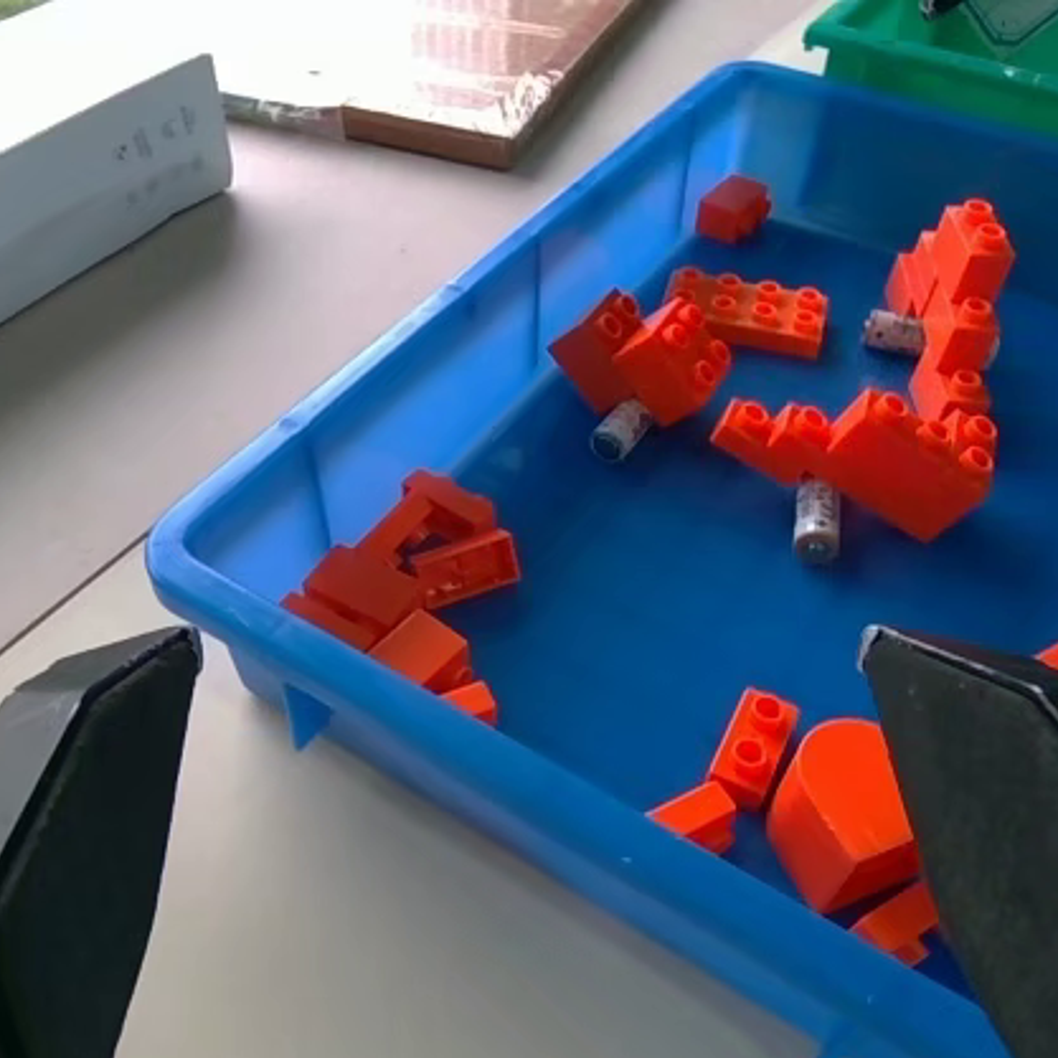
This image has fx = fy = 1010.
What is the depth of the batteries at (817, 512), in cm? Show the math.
True size ≈ 2.5 cm
Endpoints: (814, 564), (819, 483)
Apparent size = √((819 − 814)² + (564 − 483)²) = 81 px
Distance = focal length × true size / apparent size = 1010 × 2.5 / 81 = 31.2 cm
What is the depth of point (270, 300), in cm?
39.1
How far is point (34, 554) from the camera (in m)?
0.30
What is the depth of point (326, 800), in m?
0.25
